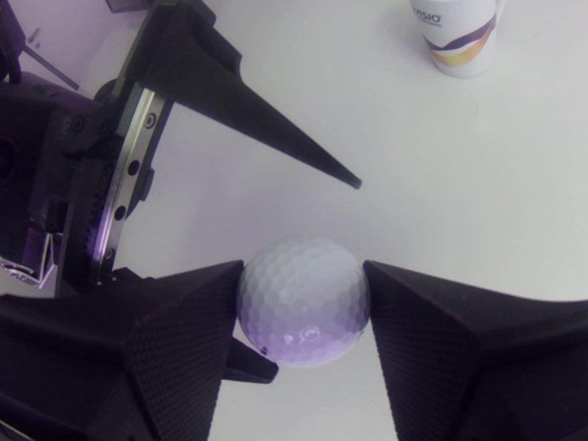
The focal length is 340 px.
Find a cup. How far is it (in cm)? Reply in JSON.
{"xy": [458, 13], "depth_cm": 21.6}
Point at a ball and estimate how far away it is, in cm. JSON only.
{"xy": [302, 299], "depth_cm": 10.3}
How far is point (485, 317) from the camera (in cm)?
6.1
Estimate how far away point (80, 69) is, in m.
2.218
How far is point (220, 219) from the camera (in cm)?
35.5
